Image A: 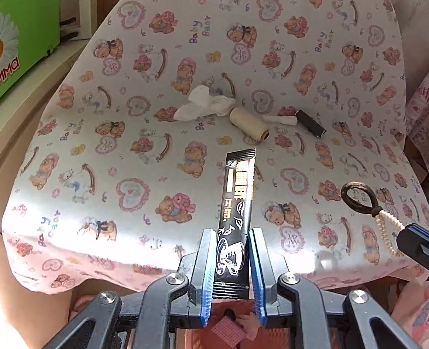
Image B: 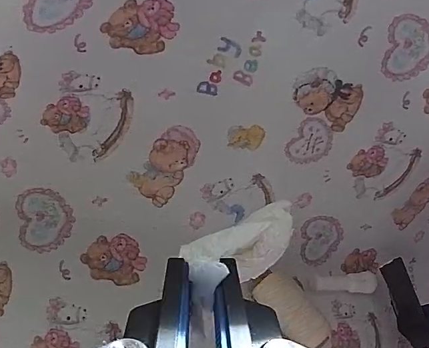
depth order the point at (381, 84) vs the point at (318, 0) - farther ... The point at (381, 84).
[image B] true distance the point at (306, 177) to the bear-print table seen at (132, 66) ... 115 millimetres.
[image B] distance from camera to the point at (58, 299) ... 185 millimetres.
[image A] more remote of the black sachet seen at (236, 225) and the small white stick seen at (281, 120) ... The small white stick.
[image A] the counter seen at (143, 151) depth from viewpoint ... 234 millimetres.
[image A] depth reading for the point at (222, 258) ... 115 millimetres.
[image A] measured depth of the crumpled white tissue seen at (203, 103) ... 260 millimetres.
